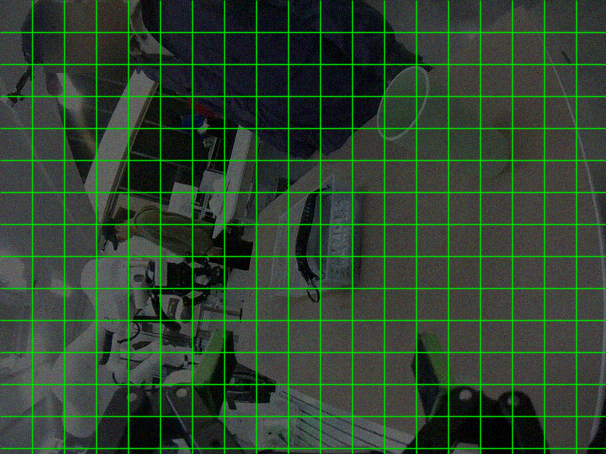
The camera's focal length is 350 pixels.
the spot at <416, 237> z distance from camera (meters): 0.489
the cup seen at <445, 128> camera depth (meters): 0.306
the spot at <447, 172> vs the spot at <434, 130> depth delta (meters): 0.147
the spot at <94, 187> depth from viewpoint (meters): 4.455
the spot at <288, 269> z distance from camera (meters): 0.788
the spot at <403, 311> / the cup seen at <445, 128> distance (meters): 0.274
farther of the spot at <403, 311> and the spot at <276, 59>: spot at <276, 59>
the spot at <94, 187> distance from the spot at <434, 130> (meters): 5.231
